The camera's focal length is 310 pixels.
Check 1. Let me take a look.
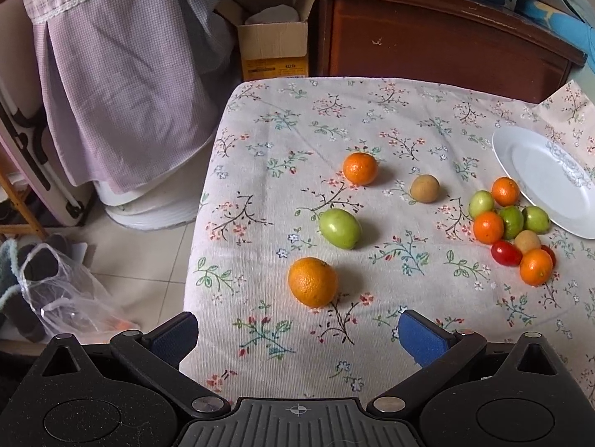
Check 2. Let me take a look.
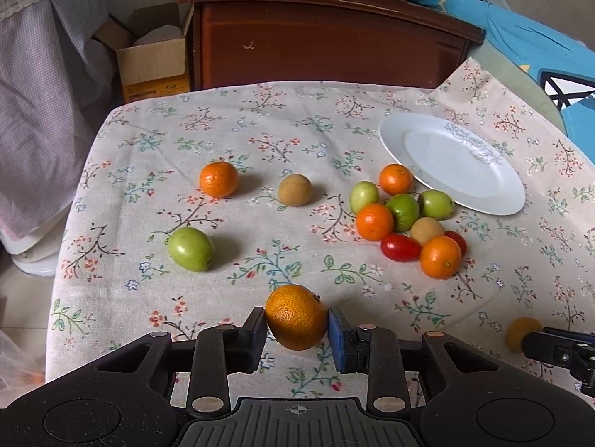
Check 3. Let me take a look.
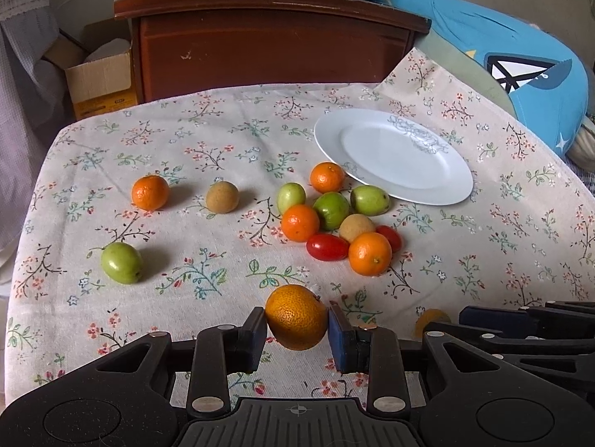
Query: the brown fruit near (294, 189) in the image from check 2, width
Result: 2.7 cm or so.
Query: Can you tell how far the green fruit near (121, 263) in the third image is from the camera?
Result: The depth is 18.6 cm.
